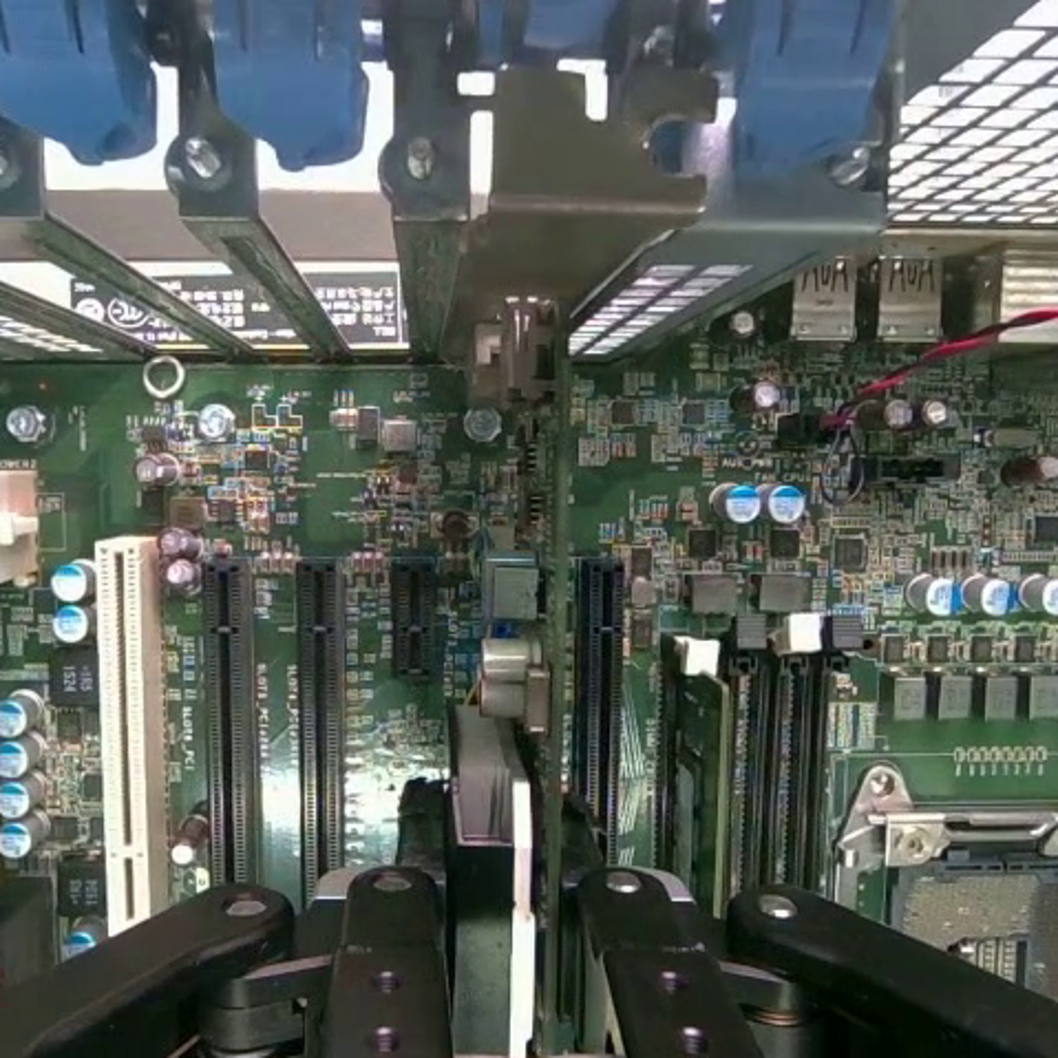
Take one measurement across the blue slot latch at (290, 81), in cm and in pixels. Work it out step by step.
Physical size ~ 1.2 cm
Edge pixels: (217, 90), (366, 73)
Size in the image = sqrt((366 - 217)**2 + (90 - 73)**2) = 150 px
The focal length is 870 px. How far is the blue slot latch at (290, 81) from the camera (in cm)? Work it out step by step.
Distance = focal length * physical size / size in the image = 870 * 1.2 / 150 = 7.0 cm
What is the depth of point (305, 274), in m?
0.114
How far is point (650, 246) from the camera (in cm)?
8.9
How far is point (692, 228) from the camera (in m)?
0.084
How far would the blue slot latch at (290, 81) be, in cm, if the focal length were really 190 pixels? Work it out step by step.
Distance = focal length * physical size / size in the image = 190 * 1.2 / 150 = 1.5 cm
